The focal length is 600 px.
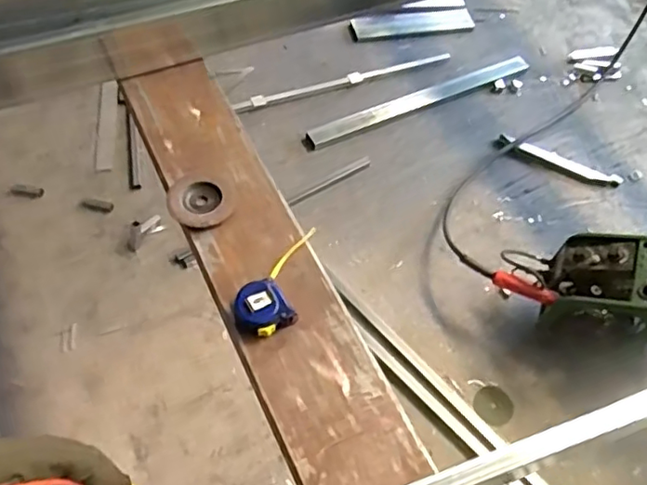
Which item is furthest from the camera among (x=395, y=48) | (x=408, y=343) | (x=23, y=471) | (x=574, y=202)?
(x=395, y=48)

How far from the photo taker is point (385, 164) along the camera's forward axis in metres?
1.771

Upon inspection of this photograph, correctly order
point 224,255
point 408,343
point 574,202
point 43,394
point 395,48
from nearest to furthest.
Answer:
1. point 224,255
2. point 43,394
3. point 408,343
4. point 574,202
5. point 395,48

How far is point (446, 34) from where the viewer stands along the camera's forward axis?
206.9 centimetres

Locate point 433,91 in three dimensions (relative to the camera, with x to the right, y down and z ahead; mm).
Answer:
(354, -485, 1919)

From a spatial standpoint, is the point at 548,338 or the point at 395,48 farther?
the point at 395,48

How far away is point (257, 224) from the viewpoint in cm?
84.5

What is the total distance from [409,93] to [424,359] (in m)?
0.880

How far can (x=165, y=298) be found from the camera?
58.85 inches

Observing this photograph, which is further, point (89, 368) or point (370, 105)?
point (370, 105)

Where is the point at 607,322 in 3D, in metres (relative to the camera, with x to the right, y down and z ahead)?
(0.650, 0.184, 1.367)

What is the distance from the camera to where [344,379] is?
737mm

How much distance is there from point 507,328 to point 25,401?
1153 mm

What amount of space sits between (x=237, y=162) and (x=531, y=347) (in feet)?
2.979

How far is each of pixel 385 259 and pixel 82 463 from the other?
107.6 cm

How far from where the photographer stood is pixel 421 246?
1.638 meters

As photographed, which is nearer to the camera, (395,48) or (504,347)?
(504,347)

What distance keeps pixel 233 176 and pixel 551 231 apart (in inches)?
44.01

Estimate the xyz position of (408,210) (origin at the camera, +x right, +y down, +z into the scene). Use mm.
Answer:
(242, -91, 1702)

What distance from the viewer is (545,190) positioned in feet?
5.788

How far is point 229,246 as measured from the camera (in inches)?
32.38

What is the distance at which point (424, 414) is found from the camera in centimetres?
140.9

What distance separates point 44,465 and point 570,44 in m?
2.106
